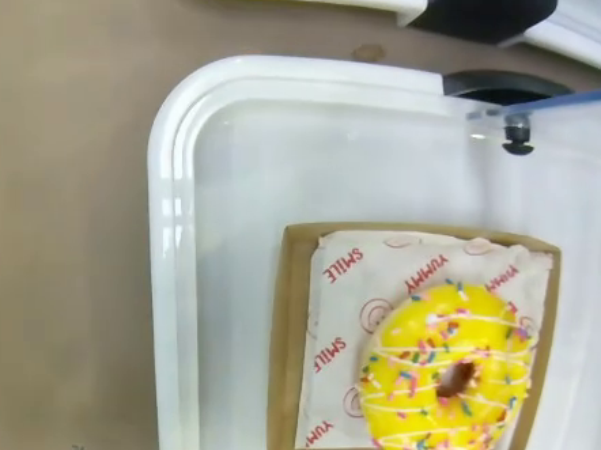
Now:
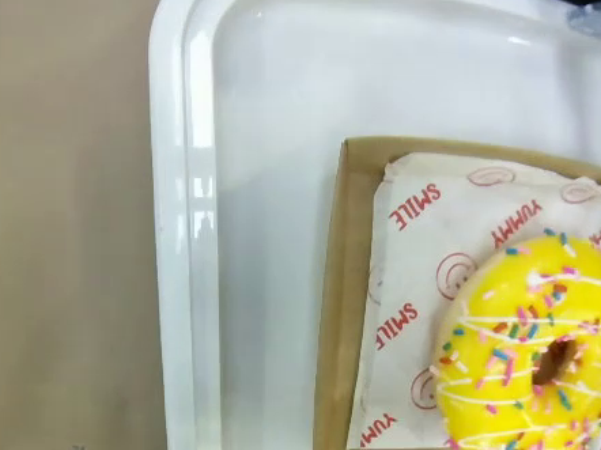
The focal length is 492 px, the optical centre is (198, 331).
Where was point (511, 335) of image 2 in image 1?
[414, 360]
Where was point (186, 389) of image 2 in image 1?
[173, 402]
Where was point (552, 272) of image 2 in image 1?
[447, 313]
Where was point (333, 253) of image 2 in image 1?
[280, 302]
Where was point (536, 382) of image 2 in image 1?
[441, 395]
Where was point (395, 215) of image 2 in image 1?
[327, 272]
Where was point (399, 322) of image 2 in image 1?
[331, 352]
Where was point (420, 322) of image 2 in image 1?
[348, 351]
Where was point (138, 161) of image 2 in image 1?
[135, 230]
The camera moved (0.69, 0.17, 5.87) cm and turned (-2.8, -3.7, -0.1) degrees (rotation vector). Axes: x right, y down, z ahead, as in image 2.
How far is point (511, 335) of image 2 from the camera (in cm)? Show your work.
In image 1: (414, 360)
Lens distortion: too large to triangulate
Depth ≈ 13.5 cm
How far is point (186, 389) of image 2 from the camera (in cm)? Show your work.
In image 1: (173, 402)
Lens distortion: small
Corrected for the turn = (173, 402) rotated by (2.8, 3.7, 0.1) degrees = (205, 378)
Parallax in x = 205 − 186 = 19 px
Pixels from centre = 205 − 198 = 7 px
Depth = (focal length × move right − pixels from centre × move ahead) / parallax = (492 × 0.69 − 7 × 5.87) / 19 = (339.48 − 41.09) / 19 = 298.39 / 19 = 15.7 cm
